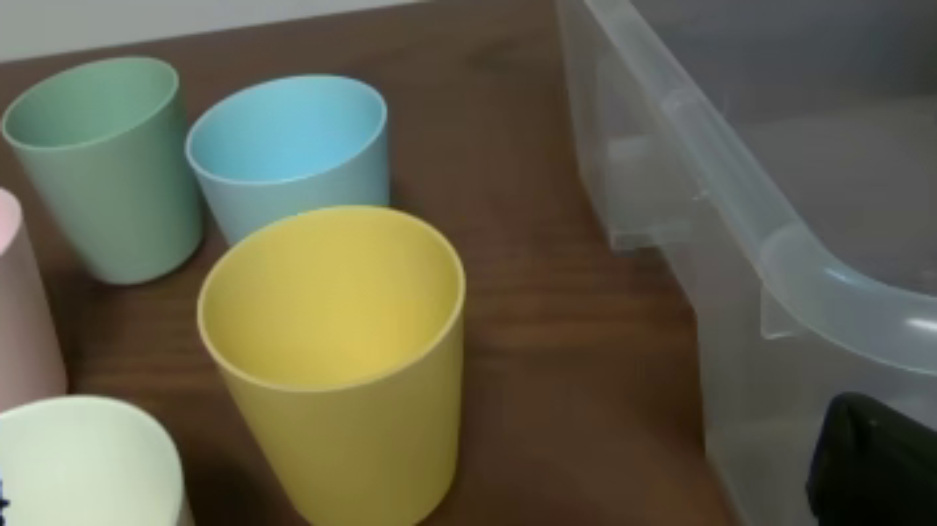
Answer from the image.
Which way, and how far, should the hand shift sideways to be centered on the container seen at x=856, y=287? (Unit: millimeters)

right by 86mm

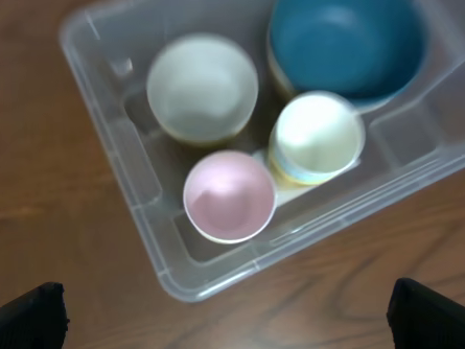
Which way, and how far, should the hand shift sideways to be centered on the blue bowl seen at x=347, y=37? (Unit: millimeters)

right by 160mm

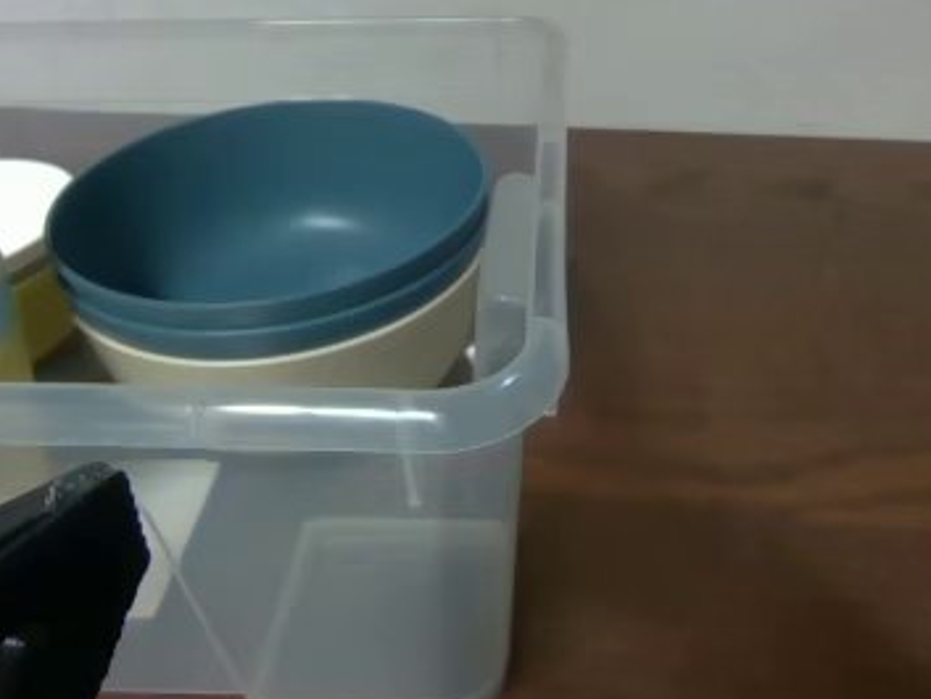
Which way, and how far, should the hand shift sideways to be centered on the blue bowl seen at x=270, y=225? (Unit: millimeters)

left by 127mm

